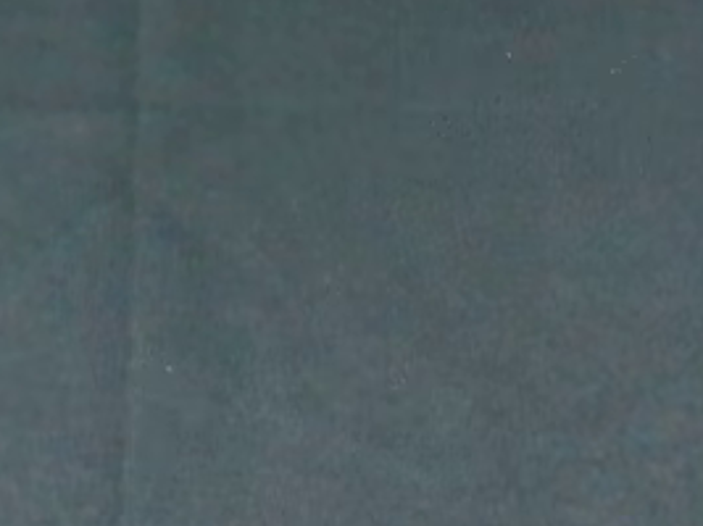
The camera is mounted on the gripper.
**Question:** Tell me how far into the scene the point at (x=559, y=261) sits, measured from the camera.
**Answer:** 39 cm

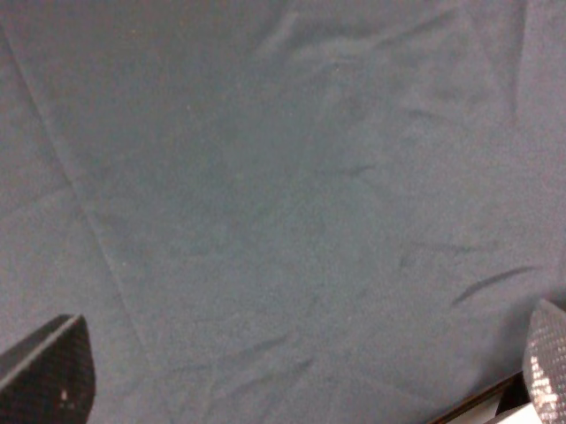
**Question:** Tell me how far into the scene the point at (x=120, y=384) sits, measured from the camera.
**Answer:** 33 cm

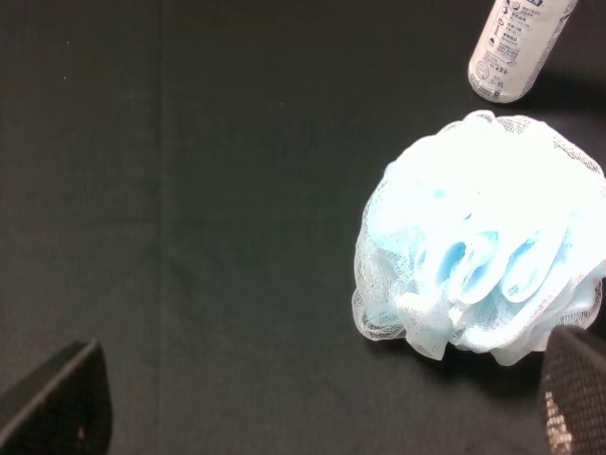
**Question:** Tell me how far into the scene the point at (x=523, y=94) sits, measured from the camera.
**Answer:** 47 cm

